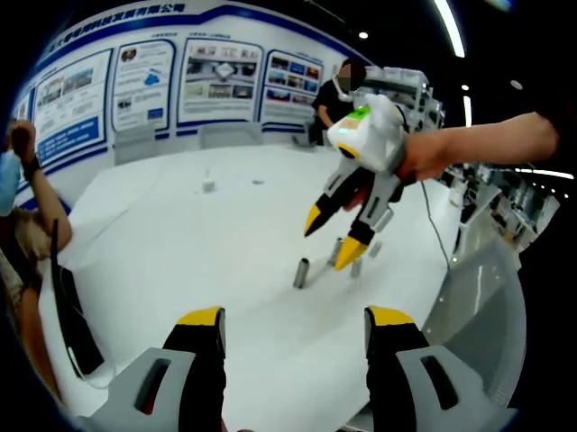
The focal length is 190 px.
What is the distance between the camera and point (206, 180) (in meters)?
0.492

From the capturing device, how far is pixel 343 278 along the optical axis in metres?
0.317

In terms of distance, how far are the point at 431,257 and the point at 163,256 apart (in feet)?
1.984

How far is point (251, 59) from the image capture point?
64.01 inches

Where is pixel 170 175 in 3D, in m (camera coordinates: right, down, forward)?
(-0.454, -0.171, 0.602)

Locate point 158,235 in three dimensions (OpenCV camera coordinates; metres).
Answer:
(-0.280, 0.031, 0.330)

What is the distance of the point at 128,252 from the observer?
0.271 meters

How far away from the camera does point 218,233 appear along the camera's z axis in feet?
1.217

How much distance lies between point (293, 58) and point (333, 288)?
108.71 inches

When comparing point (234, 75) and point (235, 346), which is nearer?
point (235, 346)

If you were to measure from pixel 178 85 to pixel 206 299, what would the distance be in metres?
2.153

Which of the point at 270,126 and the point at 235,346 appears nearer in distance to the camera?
the point at 235,346

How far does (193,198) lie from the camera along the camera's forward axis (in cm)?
47.5

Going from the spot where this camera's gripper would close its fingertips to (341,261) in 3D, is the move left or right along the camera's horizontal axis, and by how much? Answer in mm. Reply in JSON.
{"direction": "right", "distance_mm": 56}

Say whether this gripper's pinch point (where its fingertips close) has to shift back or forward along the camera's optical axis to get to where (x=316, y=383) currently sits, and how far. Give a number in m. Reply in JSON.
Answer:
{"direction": "forward", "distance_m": 0.046}

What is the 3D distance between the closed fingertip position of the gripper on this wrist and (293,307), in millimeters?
156

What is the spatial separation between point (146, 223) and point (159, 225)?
3.9cm

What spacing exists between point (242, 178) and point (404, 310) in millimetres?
602

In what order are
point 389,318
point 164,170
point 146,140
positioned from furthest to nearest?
point 146,140 > point 164,170 > point 389,318

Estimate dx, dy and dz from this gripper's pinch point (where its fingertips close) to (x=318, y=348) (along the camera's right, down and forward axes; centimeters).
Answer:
(3.1, 10.7, 8.9)

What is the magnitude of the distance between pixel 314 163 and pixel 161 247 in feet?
2.662

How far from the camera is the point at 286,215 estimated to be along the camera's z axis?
0.467 meters

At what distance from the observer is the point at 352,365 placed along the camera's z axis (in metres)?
0.183

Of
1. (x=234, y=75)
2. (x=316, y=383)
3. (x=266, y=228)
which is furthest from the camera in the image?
(x=234, y=75)

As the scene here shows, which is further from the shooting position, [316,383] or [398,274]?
[398,274]

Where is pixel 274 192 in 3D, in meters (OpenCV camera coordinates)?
(-0.052, -0.086, 0.577)

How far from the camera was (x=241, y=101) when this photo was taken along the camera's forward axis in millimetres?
1892
